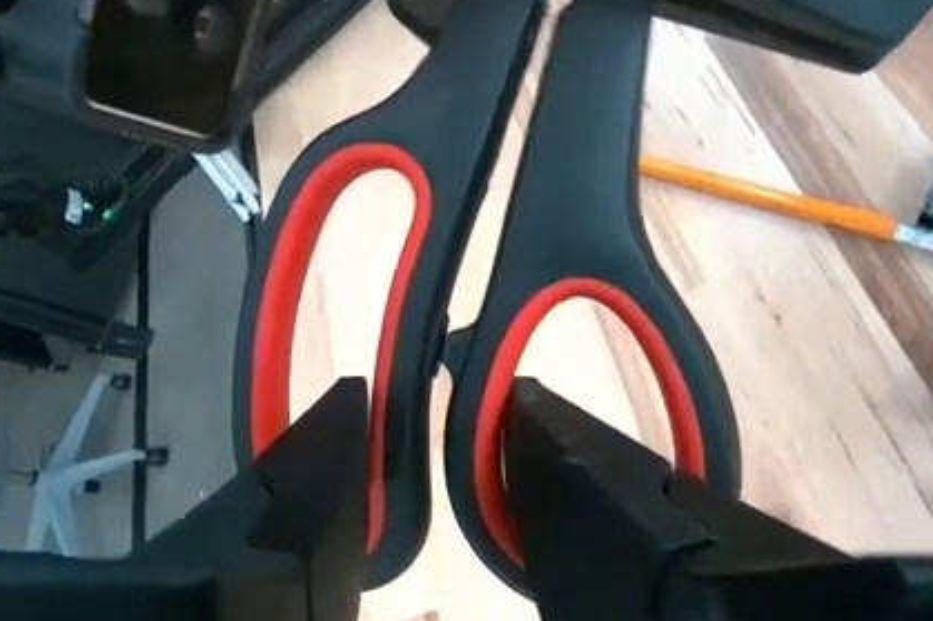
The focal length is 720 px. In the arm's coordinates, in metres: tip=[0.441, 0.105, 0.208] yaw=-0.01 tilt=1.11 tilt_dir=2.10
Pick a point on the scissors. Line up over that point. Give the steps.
Scissors: at (573, 254)
Where the gripper would land: (861, 555)
Error right in the picture ≈ 0.027 m (measured parallel to the ground, though from here the point appears left of the landing spot)
Error up in the picture ≈ 0.011 m
Picture right, in the arm's axes = (cos(yaw), sin(yaw)) = (cos(-0.01), sin(-0.01)) = (1.000, -0.010)
Picture up, in the arm's axes = (-sin(yaw), cos(yaw)) = (0.010, 1.000)
Move = error right × picture right + error up × picture up = 0.027 × (1.000, -0.010) + 0.011 × (0.010, 1.000) = (0.027, 0.011) m
New position = tip + move = (0.441, 0.105) + (0.027, 0.011) = (0.468, 0.116) m
Length of the move = √(0.027² + 0.011²) = 0.029 m
Lined up to begin with (within 0.02 m)? 0.029 ≥ 0.02, so no
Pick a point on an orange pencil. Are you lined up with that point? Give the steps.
Orange pencil: at (865, 221)
Where the gripper would land: (861, 555)
Error right in the picture ≈ 0.036 m
Error up in the picture ≈ 0.112 m
Picture right, in the arm's axes = (cos(yaw), sin(yaw)) = (cos(-0.01), sin(-0.01)) = (1.000, -0.010)
Picture up, in the arm's axes = (-sin(yaw), cos(yaw)) = (0.010, 1.000)
Move = error right × picture right + error up × picture up = 0.036 × (1.000, -0.010) + 0.112 × (0.010, 1.000) = (0.037, 0.112) m
New position = tip + move = (0.441, 0.105) + (0.037, 0.112) = (0.478, 0.217) m
Length of the move = √(0.037² + 0.112²) = 0.118 m
Lined up (within 0.02 m)? 0.118 ≥ 0.02, so no
